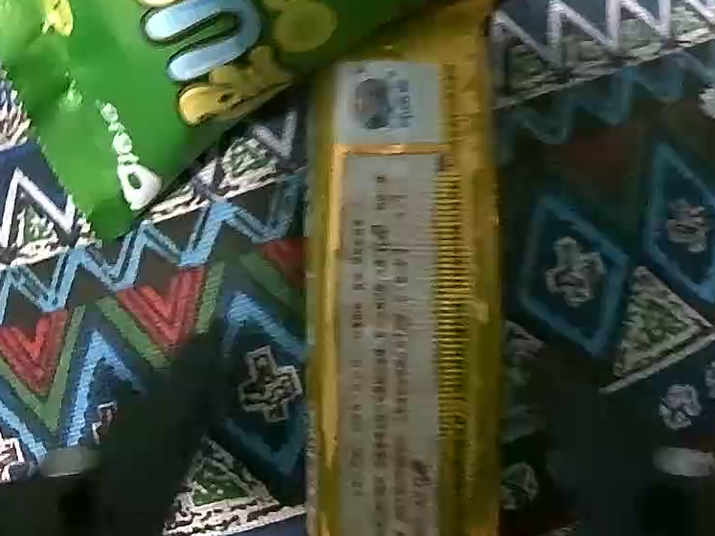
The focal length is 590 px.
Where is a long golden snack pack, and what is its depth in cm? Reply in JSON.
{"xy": [401, 213], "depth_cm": 10.0}
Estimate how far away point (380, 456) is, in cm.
9.0
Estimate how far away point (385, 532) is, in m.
0.086
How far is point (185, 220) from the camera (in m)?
0.129
